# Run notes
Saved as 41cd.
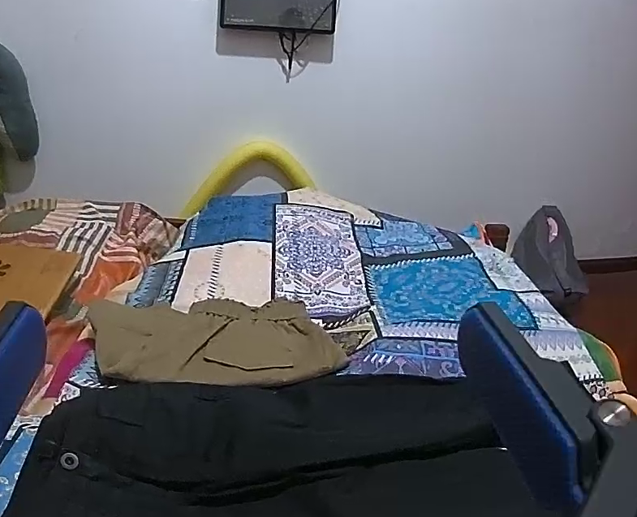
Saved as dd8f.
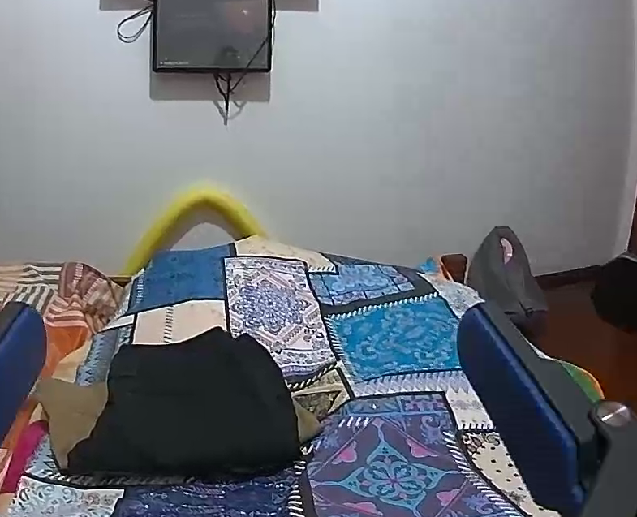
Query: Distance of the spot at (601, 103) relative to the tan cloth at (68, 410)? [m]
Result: 2.43 metres
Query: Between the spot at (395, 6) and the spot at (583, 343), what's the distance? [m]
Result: 1.53 metres
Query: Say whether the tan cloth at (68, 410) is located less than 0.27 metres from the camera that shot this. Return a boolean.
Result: False
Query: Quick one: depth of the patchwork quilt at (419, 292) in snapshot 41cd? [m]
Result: 0.86 metres
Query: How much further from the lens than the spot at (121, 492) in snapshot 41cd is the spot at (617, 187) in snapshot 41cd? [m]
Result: 1.70 metres
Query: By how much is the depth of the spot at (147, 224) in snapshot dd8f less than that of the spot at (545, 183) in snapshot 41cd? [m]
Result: 0.30 metres
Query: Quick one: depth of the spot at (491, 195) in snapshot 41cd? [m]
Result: 1.99 metres
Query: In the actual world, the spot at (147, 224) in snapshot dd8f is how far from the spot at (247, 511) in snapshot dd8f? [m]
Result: 1.40 metres
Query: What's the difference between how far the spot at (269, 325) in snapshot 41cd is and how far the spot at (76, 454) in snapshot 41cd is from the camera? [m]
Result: 0.34 metres
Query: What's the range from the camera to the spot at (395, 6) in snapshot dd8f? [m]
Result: 1.66 metres
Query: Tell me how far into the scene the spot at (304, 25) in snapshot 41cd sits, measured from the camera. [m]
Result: 1.55 metres
